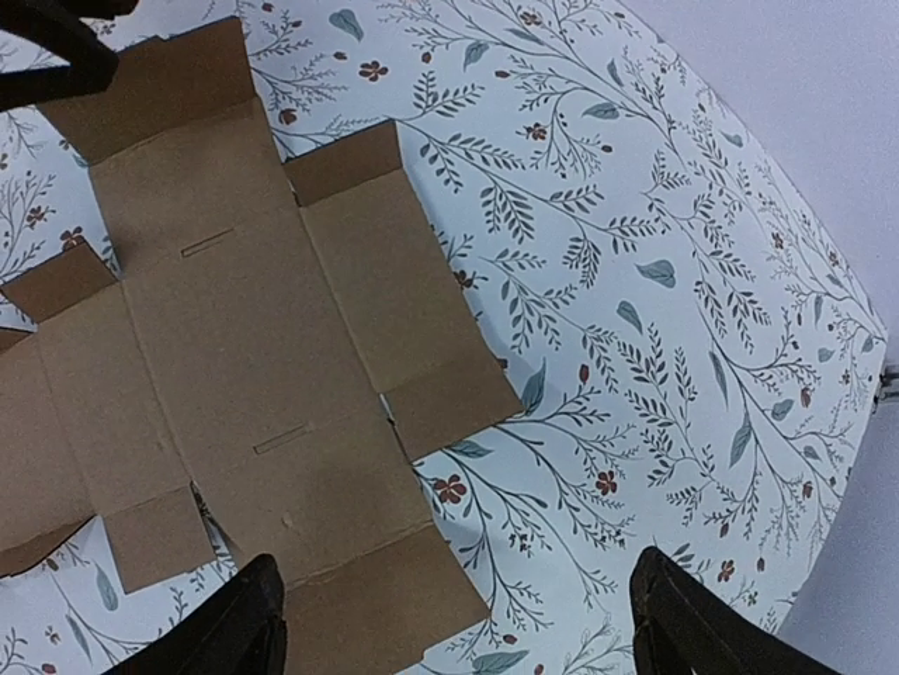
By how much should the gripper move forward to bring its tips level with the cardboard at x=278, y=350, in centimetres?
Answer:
roughly 13.5 centimetres
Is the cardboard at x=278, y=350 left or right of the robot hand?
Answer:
left
